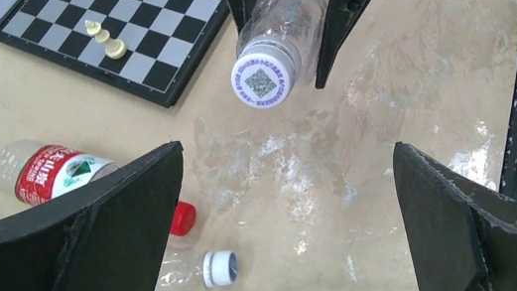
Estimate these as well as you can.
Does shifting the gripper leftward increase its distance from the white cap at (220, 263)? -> No
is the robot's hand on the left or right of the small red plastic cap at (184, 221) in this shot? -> Right
